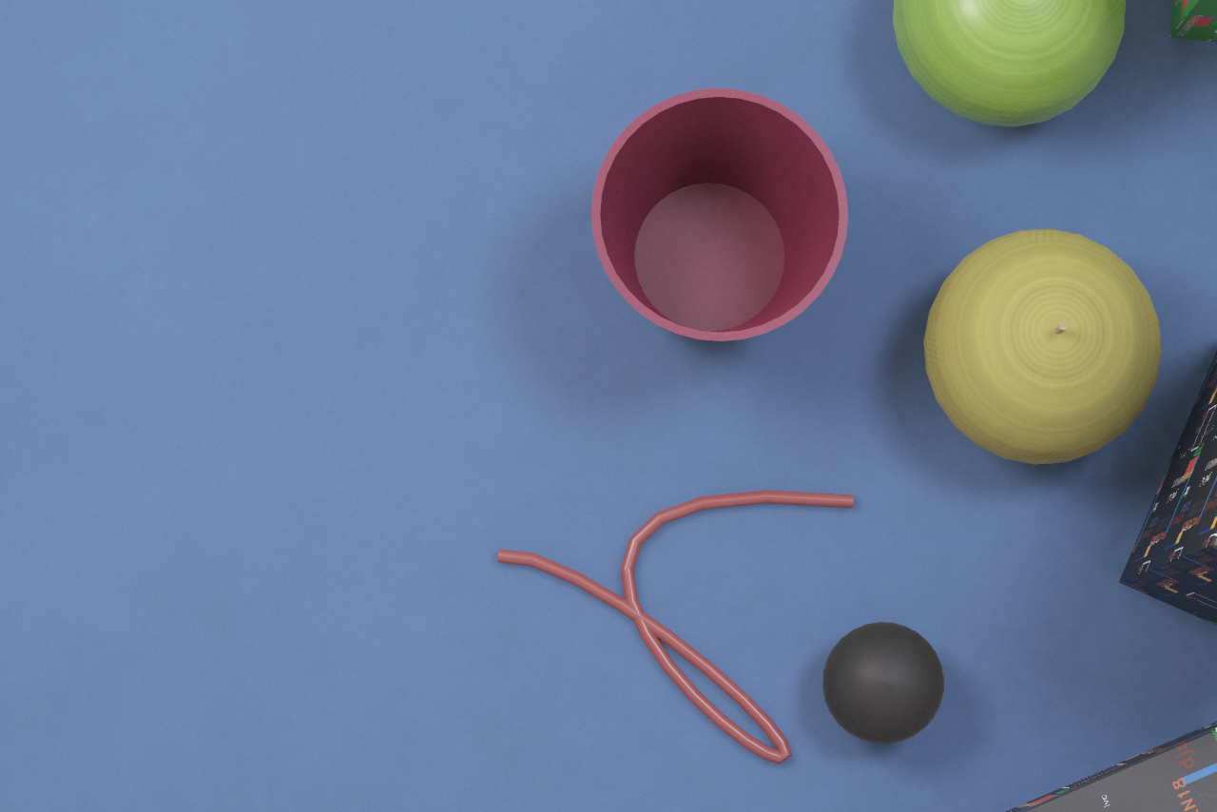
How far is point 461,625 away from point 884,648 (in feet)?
0.505

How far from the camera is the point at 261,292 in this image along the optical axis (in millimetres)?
1151

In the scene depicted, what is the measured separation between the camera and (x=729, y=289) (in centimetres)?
114.8

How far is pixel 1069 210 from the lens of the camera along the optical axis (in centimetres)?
115.7

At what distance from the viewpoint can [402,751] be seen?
113.1 cm

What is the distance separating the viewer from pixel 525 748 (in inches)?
44.55

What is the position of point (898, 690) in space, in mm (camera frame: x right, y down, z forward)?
(100, 98, 1093)

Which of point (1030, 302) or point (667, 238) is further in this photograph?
point (667, 238)

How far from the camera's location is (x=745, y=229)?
3.777 ft

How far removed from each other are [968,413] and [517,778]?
0.680 ft

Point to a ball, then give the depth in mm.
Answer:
[883, 683], 1093 mm

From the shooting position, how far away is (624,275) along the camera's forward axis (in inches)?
43.03

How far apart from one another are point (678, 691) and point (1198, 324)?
232 millimetres

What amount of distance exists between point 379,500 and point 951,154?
0.244 m

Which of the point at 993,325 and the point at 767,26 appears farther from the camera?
the point at 767,26

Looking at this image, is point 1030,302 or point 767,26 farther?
point 767,26

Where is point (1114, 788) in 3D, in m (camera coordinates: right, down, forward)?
(0.175, 0.132, 1.095)

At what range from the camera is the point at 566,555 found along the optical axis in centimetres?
114.0
